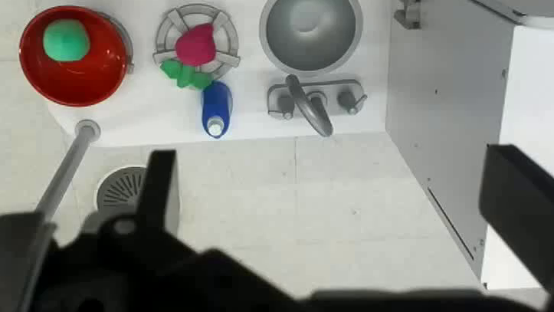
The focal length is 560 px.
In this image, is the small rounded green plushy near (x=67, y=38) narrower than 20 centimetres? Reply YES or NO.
YES

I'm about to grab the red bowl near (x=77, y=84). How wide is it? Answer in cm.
Somewhere near 16.2 centimetres.

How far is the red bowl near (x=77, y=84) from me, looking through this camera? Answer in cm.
It's 87.9 centimetres away.

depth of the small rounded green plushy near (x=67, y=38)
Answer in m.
Its depth is about 0.811 metres.

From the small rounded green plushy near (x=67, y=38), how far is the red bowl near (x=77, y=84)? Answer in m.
~0.093 metres

